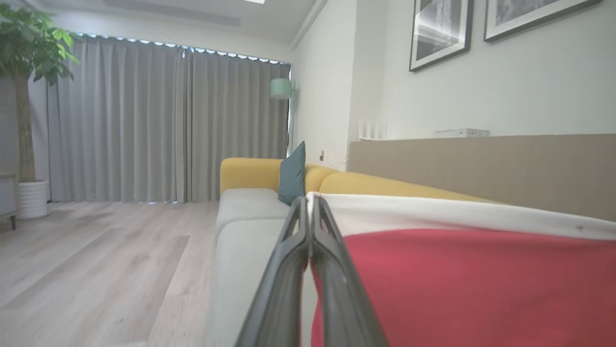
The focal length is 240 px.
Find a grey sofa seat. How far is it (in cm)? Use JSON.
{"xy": [247, 203], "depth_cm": 182.5}
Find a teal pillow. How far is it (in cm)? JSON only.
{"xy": [294, 164], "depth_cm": 182.9}
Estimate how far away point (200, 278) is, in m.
1.402
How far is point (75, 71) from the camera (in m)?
2.664
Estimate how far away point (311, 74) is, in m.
2.657
